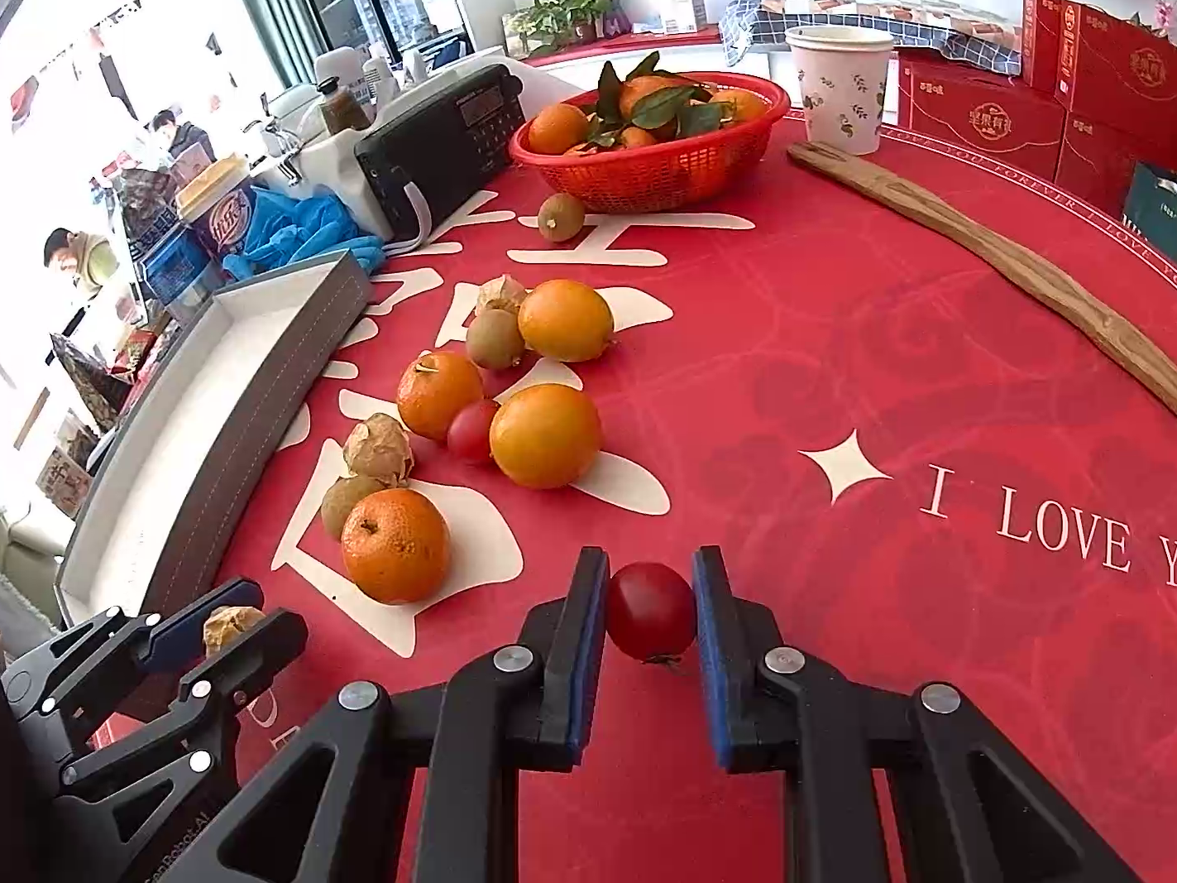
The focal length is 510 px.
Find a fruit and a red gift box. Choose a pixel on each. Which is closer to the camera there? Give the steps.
Fruit: pixel (547, 427), depth ≈ 14.7 cm
Red gift box: pixel (997, 117), depth ≈ 81.4 cm
Compare the depths: 14.7 < 81.4
Answer: fruit
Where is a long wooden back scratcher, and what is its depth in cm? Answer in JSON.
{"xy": [1016, 262], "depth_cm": 18.5}
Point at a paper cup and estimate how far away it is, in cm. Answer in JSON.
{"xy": [841, 64], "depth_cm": 23.1}
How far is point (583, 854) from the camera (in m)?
0.10
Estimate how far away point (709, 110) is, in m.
0.23
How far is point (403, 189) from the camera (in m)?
0.28
